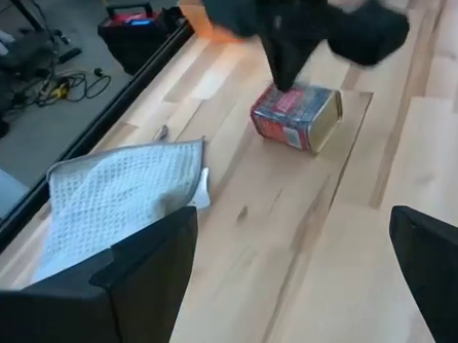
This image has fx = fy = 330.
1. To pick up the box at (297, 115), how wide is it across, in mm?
Approximately 95 millimeters.
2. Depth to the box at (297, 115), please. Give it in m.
Approximately 0.35 meters.
